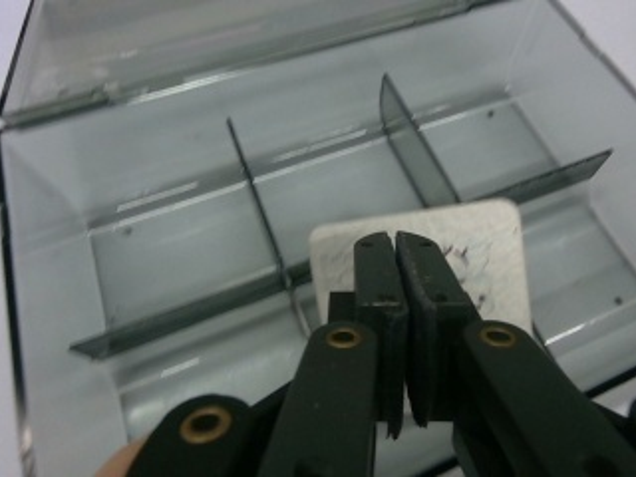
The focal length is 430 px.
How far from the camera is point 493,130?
0.176m

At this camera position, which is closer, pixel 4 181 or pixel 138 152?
pixel 4 181

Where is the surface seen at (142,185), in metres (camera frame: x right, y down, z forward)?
(-0.065, -0.020, 0.166)

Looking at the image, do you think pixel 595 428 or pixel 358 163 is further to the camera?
pixel 358 163

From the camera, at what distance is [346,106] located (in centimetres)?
17.5

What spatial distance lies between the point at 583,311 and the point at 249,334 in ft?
0.378

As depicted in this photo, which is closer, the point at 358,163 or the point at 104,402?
the point at 104,402

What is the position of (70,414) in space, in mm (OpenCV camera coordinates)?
(-59, 43, 109)

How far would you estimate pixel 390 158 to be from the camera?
171mm

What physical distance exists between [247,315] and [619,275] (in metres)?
0.133

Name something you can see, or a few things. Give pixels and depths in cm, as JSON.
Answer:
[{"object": "grey divided box", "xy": [66, 209], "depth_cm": 15.0}]

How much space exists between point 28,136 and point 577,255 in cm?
18.4

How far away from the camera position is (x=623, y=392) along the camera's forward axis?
131mm

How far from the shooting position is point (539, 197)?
15.3 cm

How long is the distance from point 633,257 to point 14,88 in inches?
8.61

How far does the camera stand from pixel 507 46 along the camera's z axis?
16.7 centimetres

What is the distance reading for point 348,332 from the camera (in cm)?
6.9

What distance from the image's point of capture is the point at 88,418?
0.117 metres
